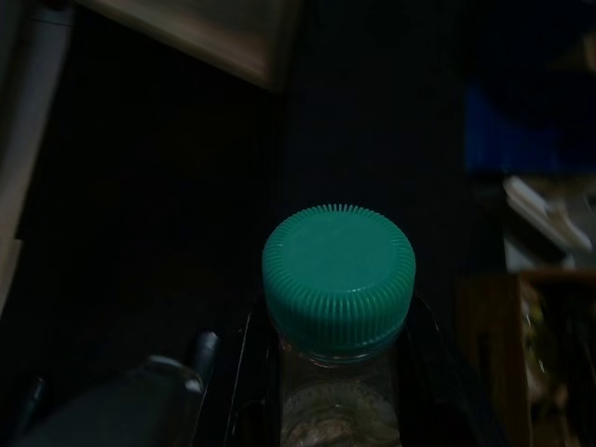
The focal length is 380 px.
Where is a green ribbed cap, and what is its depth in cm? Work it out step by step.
Pixel: (340, 263)
Opposite edges: (264, 280), (413, 280)
Apparent size = 413 - 264 = 149 px
True size ≈ 2.7 cm
Distance = focal length · true size / apparent size = 380 · 2.7 / 149 = 6.9 cm
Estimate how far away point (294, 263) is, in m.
0.068
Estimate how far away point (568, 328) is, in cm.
51.2
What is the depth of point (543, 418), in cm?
50.0
